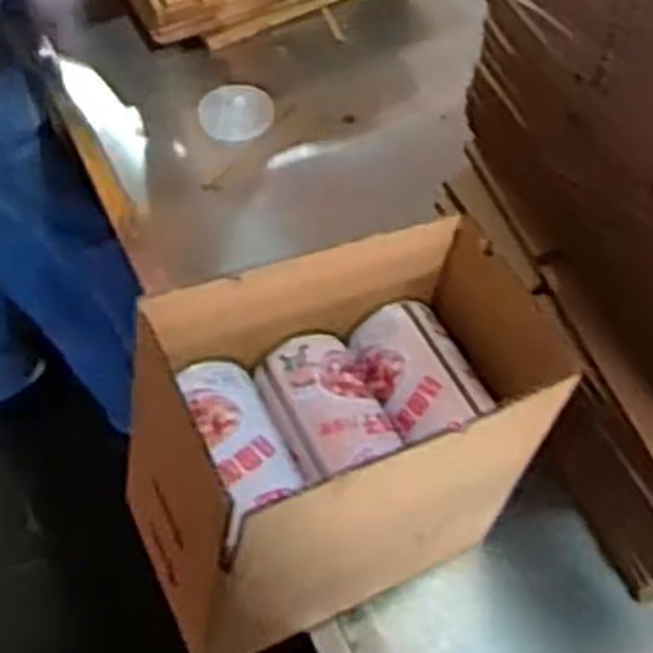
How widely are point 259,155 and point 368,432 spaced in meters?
0.362

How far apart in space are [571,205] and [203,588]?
1.069ft

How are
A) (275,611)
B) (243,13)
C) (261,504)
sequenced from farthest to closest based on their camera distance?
(243,13) → (275,611) → (261,504)

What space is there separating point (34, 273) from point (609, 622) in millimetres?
665

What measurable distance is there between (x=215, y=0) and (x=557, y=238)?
1.321 ft

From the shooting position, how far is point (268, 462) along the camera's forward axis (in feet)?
1.802

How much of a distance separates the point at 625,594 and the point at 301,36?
0.594 meters

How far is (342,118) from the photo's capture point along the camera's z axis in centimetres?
90.0

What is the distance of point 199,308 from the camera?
53.6 centimetres

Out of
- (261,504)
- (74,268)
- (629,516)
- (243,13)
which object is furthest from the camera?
(74,268)

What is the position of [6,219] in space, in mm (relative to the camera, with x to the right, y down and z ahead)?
(-295, -100, 979)

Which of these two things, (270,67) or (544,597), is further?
(270,67)

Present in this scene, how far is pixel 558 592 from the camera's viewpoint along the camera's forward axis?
662 millimetres

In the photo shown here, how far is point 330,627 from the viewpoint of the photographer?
633mm

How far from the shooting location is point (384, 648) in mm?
640

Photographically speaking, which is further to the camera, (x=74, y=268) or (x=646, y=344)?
(x=74, y=268)

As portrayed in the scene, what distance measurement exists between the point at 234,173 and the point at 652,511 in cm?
43.0

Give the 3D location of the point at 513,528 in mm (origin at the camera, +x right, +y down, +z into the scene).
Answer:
(126, 137, 696)

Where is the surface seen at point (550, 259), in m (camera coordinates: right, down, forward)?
(0.151, -0.045, 0.681)

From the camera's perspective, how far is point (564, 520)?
69.3 centimetres

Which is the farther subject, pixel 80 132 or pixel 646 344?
pixel 80 132

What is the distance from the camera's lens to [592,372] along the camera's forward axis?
0.646m

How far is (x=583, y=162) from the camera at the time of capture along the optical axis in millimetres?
621
